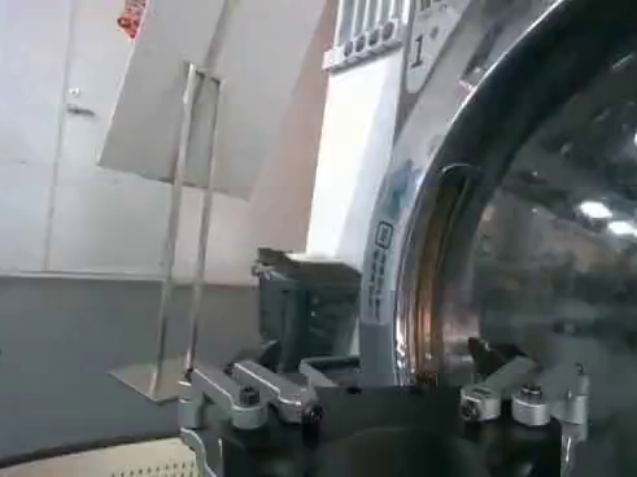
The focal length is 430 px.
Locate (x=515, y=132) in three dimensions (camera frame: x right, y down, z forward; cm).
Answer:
(16.3, -8.7, 34.1)

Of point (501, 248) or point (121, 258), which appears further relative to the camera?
point (121, 258)

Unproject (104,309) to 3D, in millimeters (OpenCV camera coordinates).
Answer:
(-1129, 377, 2379)

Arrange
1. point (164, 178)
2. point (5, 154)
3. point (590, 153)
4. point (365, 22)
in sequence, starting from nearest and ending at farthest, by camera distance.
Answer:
point (590, 153) → point (164, 178) → point (365, 22) → point (5, 154)

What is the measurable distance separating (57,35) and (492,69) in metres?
3.329

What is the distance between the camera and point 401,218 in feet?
1.215

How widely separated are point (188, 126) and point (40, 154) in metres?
1.996

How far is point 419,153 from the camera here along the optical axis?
36.0cm

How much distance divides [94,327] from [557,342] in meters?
2.109

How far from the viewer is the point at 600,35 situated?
27.5 cm

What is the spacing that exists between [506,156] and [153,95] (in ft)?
4.146

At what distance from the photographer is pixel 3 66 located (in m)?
2.773

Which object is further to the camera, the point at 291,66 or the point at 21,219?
the point at 21,219

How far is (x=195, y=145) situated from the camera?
149.4 cm

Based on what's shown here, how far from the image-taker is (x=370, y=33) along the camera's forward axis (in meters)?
1.779

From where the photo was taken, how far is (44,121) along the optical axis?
2891 millimetres

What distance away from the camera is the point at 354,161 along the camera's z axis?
1910 mm

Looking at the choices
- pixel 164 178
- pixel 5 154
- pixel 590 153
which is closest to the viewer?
pixel 590 153

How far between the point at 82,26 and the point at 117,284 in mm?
1701

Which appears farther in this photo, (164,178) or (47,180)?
(47,180)

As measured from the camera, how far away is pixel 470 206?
1.217 feet

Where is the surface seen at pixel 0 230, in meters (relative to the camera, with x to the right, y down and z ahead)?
(-1.953, -0.050, 2.826)

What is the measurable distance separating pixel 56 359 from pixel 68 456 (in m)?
1.094
